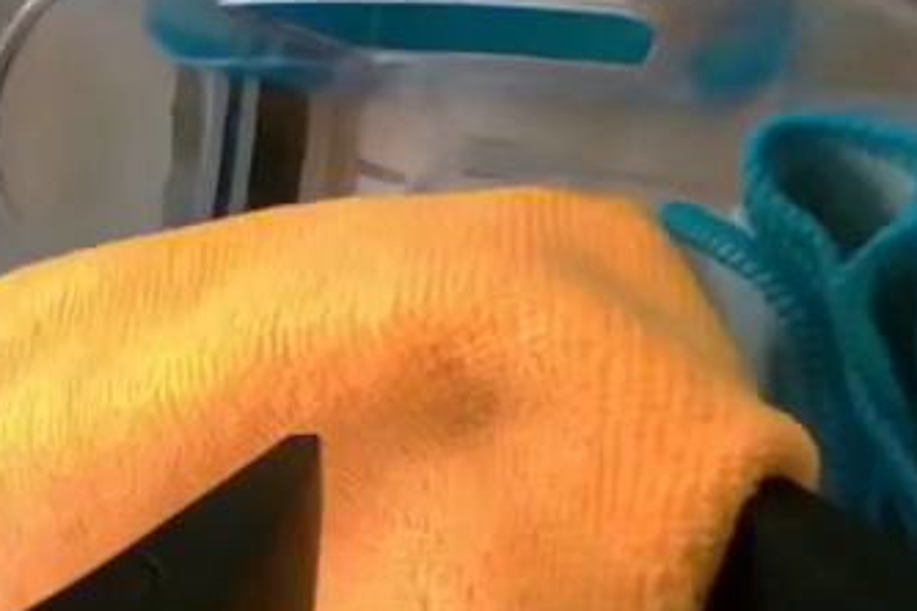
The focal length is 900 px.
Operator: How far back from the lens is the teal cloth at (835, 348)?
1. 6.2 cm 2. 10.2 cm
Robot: 2. 10.2 cm
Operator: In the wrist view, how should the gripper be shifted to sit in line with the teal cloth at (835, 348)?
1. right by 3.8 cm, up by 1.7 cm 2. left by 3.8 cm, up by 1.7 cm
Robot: 1. right by 3.8 cm, up by 1.7 cm
